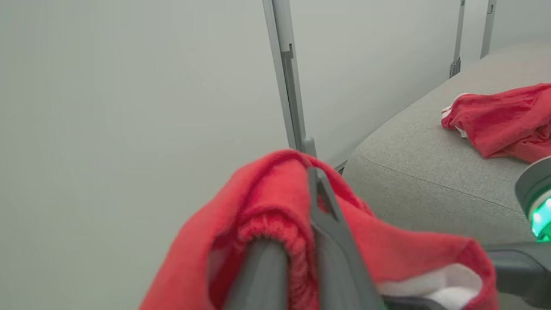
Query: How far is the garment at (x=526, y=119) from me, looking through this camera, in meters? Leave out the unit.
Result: 0.342
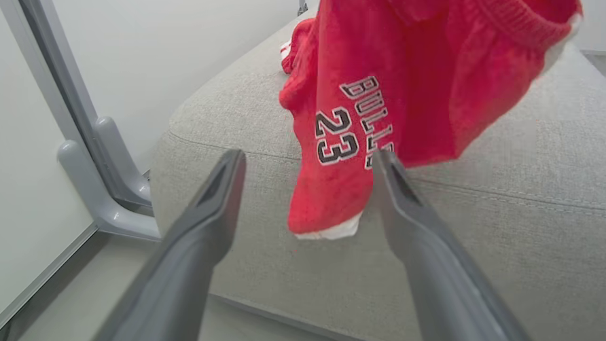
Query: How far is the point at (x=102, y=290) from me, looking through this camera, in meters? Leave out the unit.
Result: 0.615
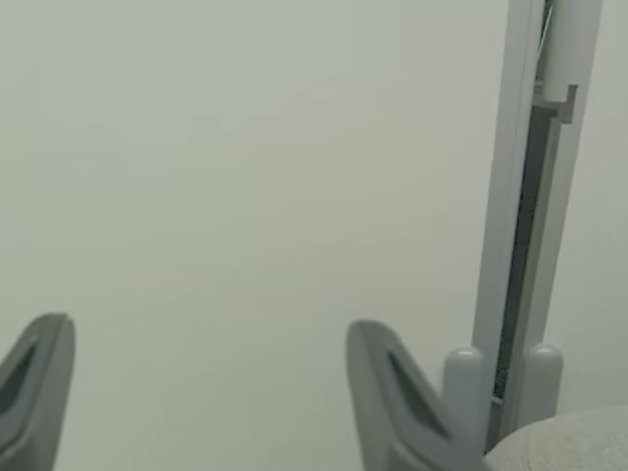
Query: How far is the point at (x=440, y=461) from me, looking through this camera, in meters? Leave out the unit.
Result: 0.083
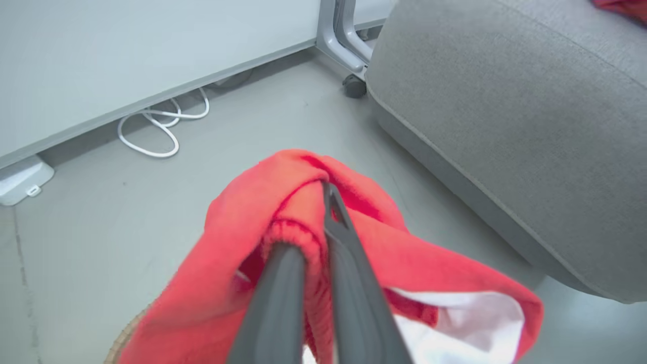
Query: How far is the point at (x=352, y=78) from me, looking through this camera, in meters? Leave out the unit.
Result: 0.649
